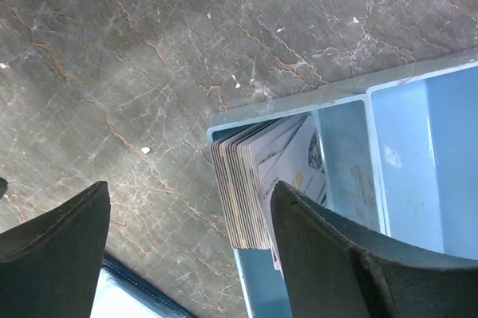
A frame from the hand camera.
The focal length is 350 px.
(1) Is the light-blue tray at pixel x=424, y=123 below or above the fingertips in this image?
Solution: above
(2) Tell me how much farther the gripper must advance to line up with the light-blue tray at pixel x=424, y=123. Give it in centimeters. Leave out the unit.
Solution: 7.8
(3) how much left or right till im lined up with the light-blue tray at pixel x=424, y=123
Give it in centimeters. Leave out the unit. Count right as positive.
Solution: 15.7
